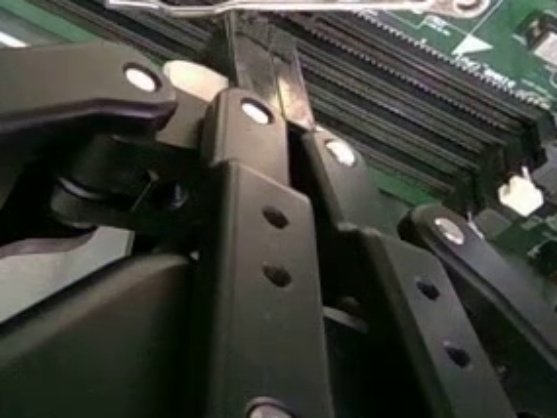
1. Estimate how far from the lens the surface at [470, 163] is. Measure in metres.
about 0.204 metres
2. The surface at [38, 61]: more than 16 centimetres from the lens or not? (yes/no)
no
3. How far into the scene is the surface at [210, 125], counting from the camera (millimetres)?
about 117 millimetres
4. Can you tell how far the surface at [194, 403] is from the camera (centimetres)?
about 7.1 centimetres
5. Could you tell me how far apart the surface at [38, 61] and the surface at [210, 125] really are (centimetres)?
about 2.9 centimetres
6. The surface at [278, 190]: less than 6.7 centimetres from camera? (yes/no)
no
